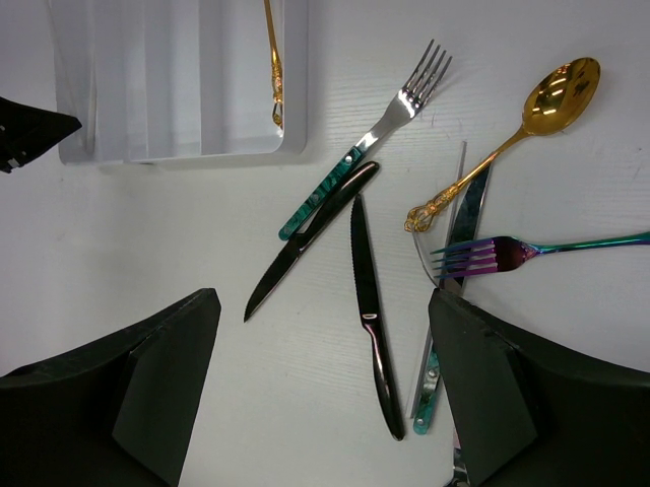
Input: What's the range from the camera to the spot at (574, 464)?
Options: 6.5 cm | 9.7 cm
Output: 6.5 cm
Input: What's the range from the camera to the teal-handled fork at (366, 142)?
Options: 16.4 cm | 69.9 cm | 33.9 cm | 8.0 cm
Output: 33.9 cm
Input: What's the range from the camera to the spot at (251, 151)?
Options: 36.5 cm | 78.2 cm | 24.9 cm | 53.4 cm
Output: 36.5 cm
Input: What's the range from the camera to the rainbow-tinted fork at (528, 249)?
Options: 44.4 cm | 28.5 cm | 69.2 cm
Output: 28.5 cm
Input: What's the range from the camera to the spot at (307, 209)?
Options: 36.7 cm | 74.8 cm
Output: 36.7 cm
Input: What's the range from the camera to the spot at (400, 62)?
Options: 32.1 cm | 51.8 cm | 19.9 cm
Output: 32.1 cm
